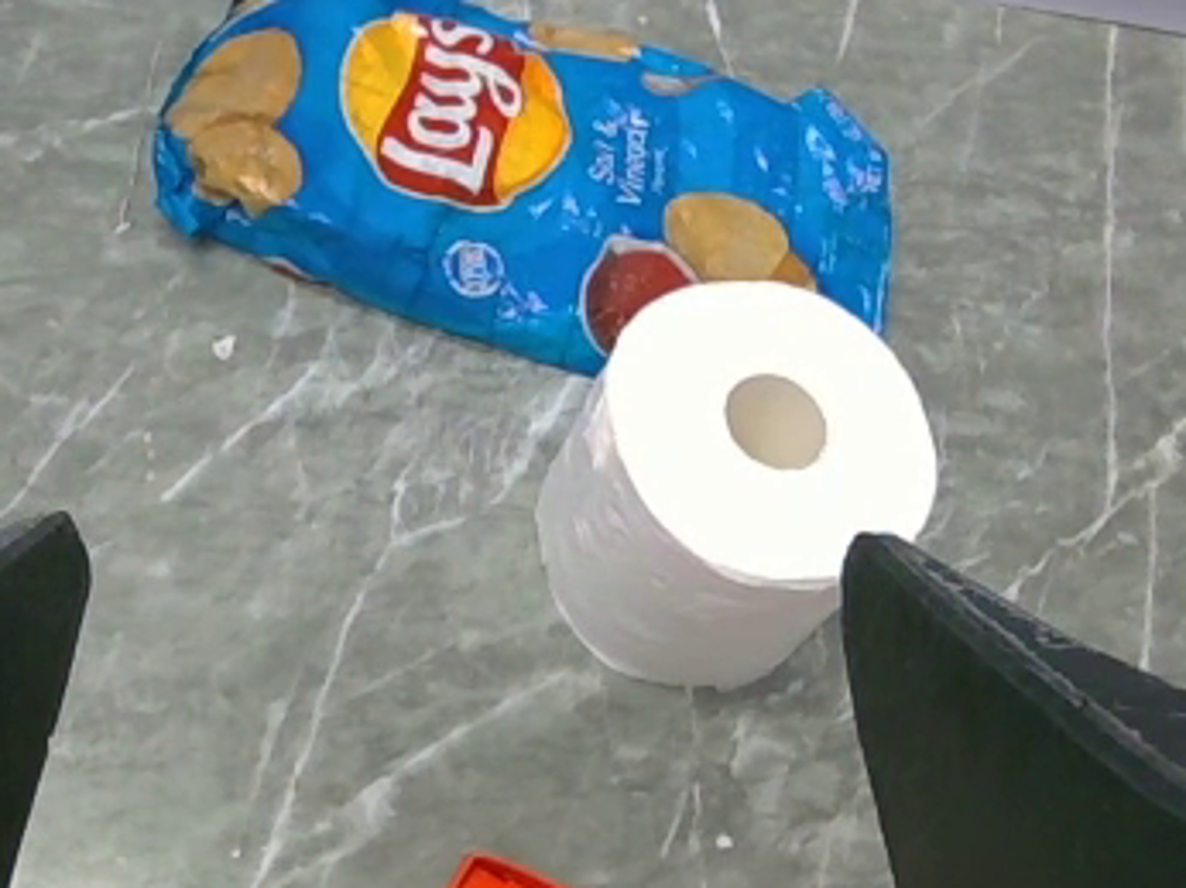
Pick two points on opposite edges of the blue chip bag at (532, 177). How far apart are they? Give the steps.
Real size ≈ 30.0 cm
Edge pixels: (190, 64), (883, 293)
Apparent size = √((883 - 190)² + (293 - 64)²) = 730 px
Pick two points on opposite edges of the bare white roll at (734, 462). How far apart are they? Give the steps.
Real size ≈ 14.5 cm
Edge pixels: (568, 621), (872, 333)
Apparent size = √((872 - 568)² + (621 - 333)²) = 419 px
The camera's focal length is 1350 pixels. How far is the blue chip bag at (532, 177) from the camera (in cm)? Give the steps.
Depth = focal length · real size / apparent size = 1350 · 30.0 / 730 = 55.5 cm
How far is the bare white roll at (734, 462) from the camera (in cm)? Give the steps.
Depth = focal length · real size / apparent size = 1350 · 14.5 / 419 = 46.7 cm
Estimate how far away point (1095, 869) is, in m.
0.086
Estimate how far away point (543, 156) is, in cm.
54.6
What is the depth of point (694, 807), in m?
0.464
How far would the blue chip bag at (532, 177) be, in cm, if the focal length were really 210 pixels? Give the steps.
Depth = focal length · real size / apparent size = 210 · 30.0 / 730 = 8.6 cm
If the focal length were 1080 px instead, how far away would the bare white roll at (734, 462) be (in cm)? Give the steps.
Depth = focal length · real size / apparent size = 1080 · 14.5 / 419 = 37.4 cm
